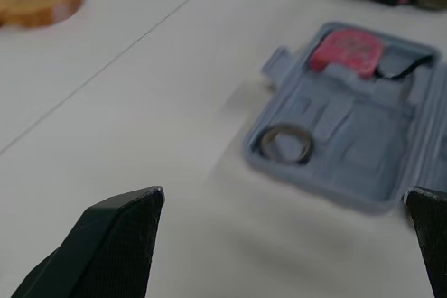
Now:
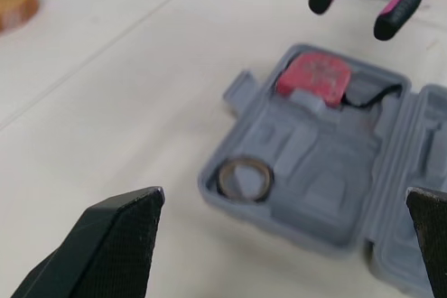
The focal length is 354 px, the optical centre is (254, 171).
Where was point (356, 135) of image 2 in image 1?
[390, 104]
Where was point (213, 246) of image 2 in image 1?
[259, 204]
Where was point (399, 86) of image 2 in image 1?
[430, 57]
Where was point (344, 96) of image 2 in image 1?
[377, 68]
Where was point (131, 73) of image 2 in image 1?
[172, 55]
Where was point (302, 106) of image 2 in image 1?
[337, 78]
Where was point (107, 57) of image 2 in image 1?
[148, 41]
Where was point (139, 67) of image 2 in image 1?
[179, 49]
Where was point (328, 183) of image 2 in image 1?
[365, 147]
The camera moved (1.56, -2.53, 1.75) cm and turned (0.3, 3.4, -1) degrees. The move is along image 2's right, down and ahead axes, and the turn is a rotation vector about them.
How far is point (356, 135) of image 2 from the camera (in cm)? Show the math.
Match in image 1: (390, 104)
Lens distortion: small
Corrected for the turn = (390, 104) rotated by (-0.3, -3.4, 1) degrees = (367, 109)
Parallax in y = 109 - 135 = -26 px
Pixels from centre = 109 - 171 = -62 px
Depth = (focal length × move down - pixels from centre × move ahead) / parallax = (354 × (-2.53) - (-62) × 1.75) / (-26) = (-895.62 - (-108.5)) / (-26) = -787.12 / (-26) = 30.3 cm
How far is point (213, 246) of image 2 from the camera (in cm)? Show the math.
Match in image 1: (259, 204)
Lens distortion: small
Corrected for the turn = (259, 204) rotated by (-0.3, -3.4, 1) degrees = (237, 206)
Parallax in y = 206 - 246 = -40 px
Pixels from centre = 206 - 171 = 35 px
Depth = (focal length × move down - pixels from centre × move ahead) / parallax = (354 × (-2.53) - 35 × 1.75) / (-40) = (-895.62 - 61.25) / (-40) = -956.87 / (-40) = 23.9 cm
